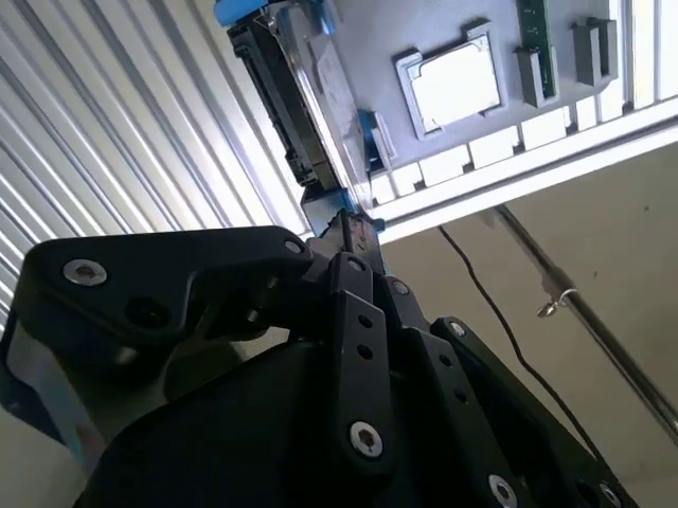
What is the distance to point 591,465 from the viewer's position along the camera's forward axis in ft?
0.282

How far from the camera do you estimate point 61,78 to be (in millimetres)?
289

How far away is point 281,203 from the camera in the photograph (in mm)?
343

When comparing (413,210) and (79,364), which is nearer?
(79,364)

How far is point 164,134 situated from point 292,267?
254 mm

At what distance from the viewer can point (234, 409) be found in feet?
0.224

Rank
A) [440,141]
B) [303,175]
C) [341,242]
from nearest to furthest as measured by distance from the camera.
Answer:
[341,242], [303,175], [440,141]

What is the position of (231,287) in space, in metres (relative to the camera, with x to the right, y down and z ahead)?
(-0.024, 0.008, 0.097)

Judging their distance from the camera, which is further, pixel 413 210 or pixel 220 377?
pixel 413 210

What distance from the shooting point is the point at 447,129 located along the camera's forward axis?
29.8cm

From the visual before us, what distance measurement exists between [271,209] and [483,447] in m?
0.292

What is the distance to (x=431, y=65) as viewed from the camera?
271mm

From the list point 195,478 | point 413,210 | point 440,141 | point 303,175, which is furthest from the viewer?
point 413,210

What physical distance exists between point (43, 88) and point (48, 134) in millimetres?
35

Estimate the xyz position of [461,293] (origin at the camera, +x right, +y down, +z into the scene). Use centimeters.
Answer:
(44.1, 14.8, 149.2)

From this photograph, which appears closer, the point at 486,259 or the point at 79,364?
the point at 79,364

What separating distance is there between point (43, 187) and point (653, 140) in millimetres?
473

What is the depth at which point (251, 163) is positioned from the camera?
324 mm

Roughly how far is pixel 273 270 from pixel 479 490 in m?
0.063

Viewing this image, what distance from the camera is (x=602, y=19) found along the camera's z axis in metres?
0.261

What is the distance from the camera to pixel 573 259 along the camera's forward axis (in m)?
1.307

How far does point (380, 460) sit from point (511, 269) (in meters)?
1.459

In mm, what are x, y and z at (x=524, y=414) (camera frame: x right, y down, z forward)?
(41, 36, 92)
